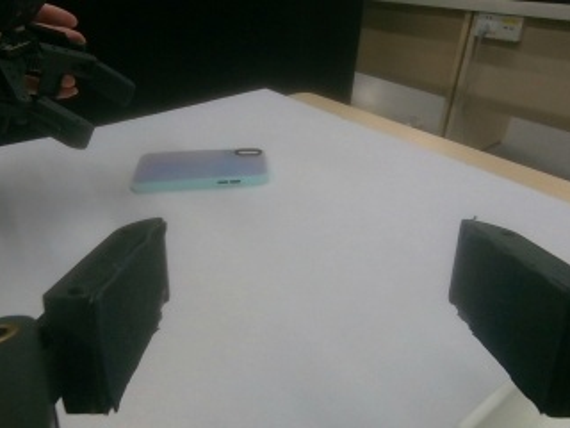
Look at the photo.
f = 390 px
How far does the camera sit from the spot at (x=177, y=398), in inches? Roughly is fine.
8 in.
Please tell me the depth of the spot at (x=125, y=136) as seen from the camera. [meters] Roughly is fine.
0.52 m.
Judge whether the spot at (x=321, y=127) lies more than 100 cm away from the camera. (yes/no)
No.
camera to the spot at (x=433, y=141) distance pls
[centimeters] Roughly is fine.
56 cm.
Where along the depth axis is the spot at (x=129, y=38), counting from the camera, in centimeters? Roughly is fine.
107 cm.
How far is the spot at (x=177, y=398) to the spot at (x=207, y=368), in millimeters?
24 mm.
